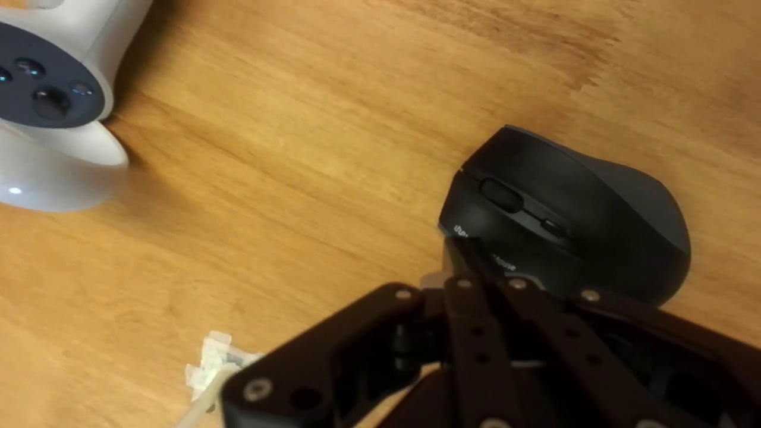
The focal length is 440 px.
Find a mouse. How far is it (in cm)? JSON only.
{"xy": [582, 208], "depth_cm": 16.2}
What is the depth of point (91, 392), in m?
0.253
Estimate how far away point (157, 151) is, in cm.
22.1
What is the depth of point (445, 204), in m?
0.188
